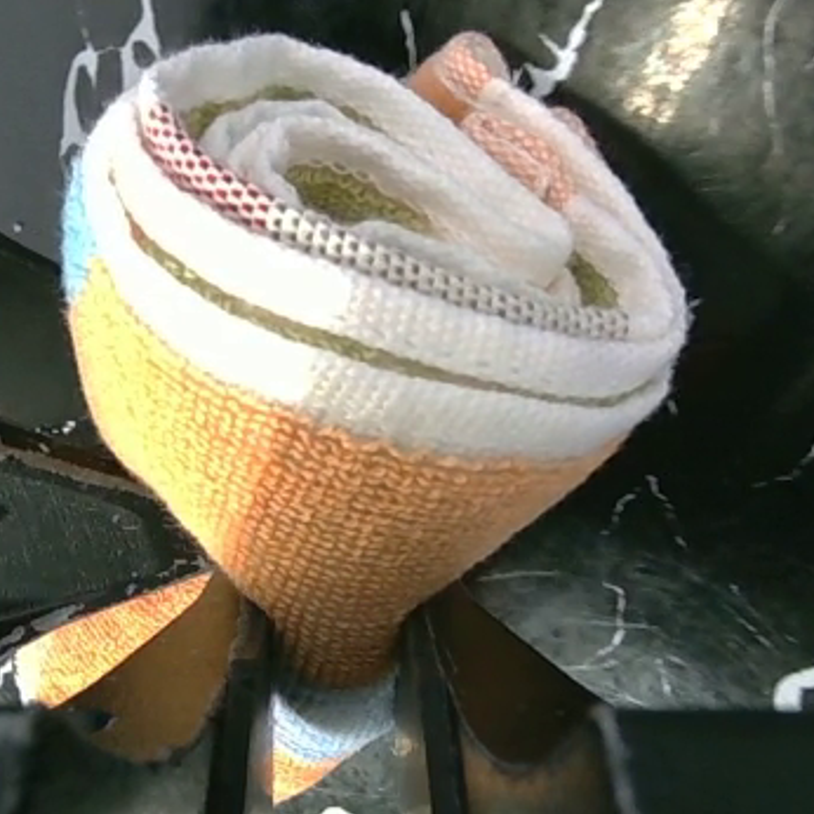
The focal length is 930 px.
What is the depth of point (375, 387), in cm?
8.5
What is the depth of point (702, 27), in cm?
11.1
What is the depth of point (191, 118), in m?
0.098
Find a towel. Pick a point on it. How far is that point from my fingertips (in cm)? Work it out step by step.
Where the fingertips would meet: at (339, 549), depth ≈ 14.9 cm
Towel: at (379, 307), depth ≈ 8.3 cm
Forward = object depth − fingertip depth = 8.3 − 14.9 = -6.6 cm
Right of the fingertips ≈ 0.4 cm
Down from the fingertips ≈ -3.0 cm
Distance = √(forward² + right² + down²) = √((-6.6)² + 0.4² + (-3.0)²) = 7.3 cm
